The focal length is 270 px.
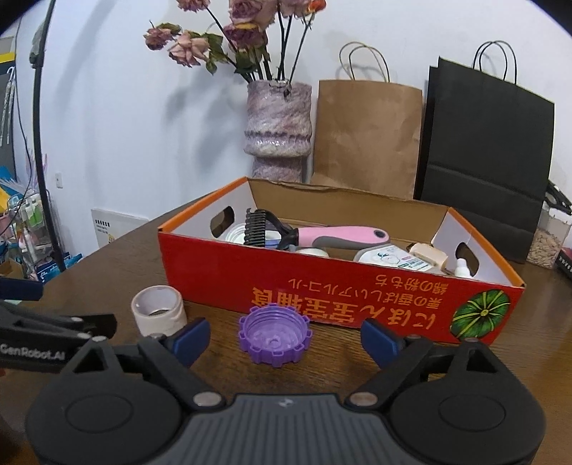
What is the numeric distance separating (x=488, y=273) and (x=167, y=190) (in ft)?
2.666

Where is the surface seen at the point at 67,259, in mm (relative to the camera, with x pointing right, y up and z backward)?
(-1195, -7, -1084)

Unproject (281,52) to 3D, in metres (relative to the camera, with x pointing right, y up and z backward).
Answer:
(-0.009, 0.348, -0.349)

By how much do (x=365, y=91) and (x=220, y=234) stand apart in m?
0.373

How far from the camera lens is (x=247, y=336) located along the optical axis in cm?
18.2

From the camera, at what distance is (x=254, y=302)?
8.67 inches

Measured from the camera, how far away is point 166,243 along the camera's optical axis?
8.25 inches

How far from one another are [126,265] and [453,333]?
363 mm

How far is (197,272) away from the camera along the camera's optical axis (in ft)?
0.713

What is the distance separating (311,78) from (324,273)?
1.594 ft

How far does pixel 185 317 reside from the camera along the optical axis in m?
0.215

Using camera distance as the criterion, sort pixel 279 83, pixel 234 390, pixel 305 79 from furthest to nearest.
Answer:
pixel 305 79
pixel 279 83
pixel 234 390

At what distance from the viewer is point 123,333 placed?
0.194m

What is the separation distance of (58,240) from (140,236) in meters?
1.474

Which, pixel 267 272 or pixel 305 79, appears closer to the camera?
pixel 267 272

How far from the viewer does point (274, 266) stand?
0.197 m

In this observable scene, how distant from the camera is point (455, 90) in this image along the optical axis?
307 mm

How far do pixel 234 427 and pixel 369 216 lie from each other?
38.5 centimetres

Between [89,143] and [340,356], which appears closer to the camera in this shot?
[340,356]

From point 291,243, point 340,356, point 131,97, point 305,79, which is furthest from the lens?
point 131,97

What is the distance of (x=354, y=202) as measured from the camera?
38.6 cm

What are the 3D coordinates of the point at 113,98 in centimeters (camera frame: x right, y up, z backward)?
(-61.2, 56.3, -65.8)

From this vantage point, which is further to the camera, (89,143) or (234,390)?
(89,143)
